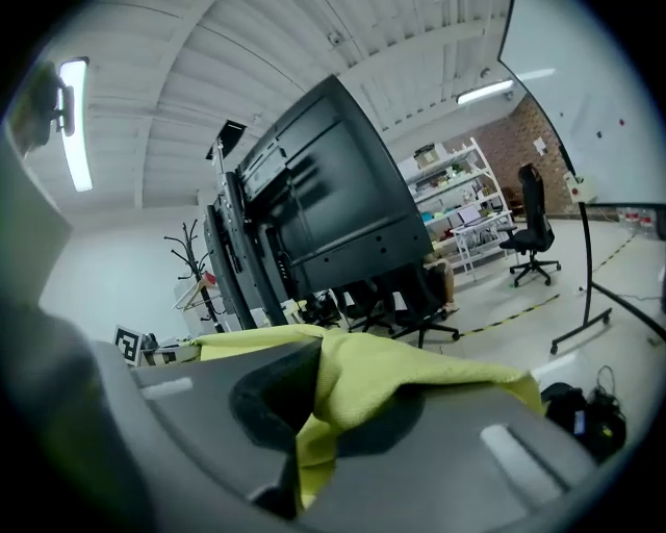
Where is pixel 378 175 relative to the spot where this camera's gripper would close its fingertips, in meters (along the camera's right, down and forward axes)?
(0.114, -0.258, 0.239)

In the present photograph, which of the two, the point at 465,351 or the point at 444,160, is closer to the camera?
the point at 465,351

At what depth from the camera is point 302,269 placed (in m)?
0.475

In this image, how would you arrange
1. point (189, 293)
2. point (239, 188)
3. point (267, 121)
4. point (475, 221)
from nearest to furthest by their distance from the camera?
point (239, 188) < point (189, 293) < point (267, 121) < point (475, 221)

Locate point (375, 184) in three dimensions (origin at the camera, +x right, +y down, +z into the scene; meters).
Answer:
(0.099, -0.183, 0.352)

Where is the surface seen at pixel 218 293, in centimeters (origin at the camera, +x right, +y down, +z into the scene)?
(-87.4, 24.7, 101.3)

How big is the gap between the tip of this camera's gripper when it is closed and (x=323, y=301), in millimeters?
2459

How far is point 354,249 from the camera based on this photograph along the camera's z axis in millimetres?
380

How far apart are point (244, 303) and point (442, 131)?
381.7 cm

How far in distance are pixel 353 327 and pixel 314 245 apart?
191.2 centimetres

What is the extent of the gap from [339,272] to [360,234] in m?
0.110

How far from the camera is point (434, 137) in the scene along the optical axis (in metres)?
2.186

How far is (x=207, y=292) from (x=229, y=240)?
0.619 metres

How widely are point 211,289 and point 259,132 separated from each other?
1.889 metres

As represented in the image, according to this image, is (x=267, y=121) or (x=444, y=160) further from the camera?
(x=444, y=160)

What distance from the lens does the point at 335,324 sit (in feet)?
8.127

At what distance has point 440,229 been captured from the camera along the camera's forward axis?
9.349 feet

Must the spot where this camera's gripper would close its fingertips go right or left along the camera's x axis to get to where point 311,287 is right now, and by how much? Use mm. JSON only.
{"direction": "left", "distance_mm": 61}

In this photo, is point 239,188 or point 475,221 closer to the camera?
point 239,188

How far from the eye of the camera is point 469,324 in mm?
1143

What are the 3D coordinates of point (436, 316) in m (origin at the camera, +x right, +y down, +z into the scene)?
(1.110, 0.615, 1.473)

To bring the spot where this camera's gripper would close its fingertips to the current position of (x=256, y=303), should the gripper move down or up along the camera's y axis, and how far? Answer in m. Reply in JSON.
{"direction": "down", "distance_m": 0.133}

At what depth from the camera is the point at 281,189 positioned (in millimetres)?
483

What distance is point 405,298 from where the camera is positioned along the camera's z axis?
1.109 meters

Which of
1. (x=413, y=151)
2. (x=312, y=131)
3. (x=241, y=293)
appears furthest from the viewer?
(x=413, y=151)

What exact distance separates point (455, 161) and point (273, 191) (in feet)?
10.246

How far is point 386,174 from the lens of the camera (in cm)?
33.8
